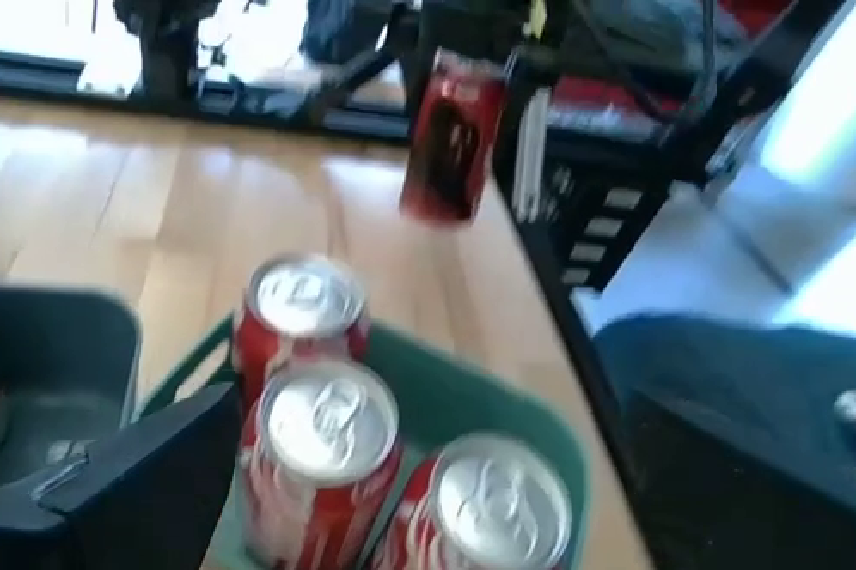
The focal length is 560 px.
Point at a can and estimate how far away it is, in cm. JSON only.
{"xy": [454, 138], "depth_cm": 39.7}
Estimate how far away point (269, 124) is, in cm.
58.9
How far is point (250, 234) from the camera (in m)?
0.472
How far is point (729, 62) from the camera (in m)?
0.585
